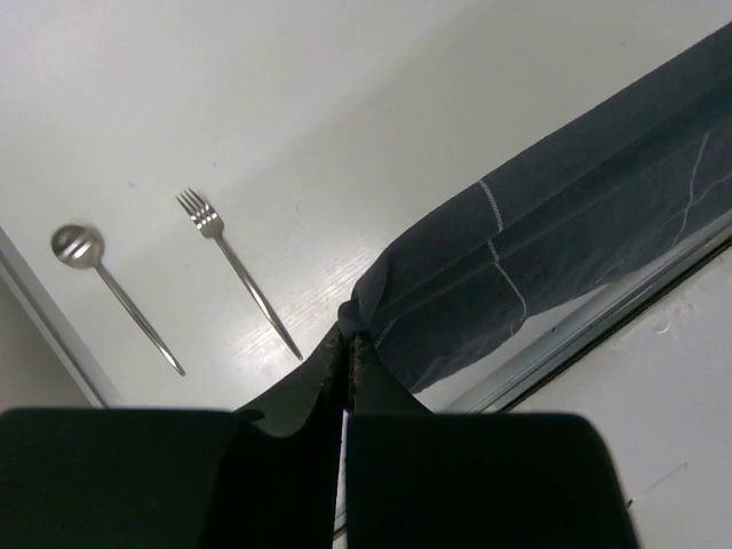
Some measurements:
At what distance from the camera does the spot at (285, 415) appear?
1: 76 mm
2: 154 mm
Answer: 1
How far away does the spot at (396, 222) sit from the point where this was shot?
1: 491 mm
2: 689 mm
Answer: 1
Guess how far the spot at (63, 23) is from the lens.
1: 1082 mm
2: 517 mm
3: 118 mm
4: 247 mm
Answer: 2
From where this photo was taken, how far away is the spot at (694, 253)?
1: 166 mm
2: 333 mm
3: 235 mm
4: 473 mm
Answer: 4
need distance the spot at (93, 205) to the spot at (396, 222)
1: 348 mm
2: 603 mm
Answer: 1
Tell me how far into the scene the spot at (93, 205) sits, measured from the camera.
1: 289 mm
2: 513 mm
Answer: 2
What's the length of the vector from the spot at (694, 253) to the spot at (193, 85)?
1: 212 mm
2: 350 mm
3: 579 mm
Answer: 3
